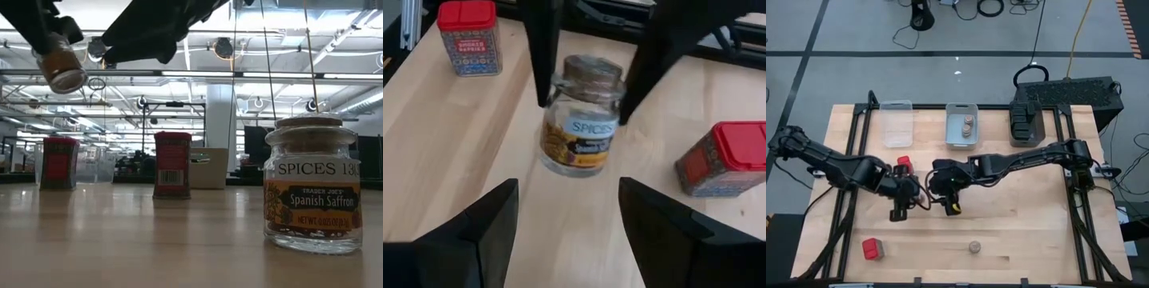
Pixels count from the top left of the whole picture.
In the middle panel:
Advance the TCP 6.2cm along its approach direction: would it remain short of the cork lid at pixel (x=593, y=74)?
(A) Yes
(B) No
(B)
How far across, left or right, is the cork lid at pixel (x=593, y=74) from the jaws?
Right: 0.014m
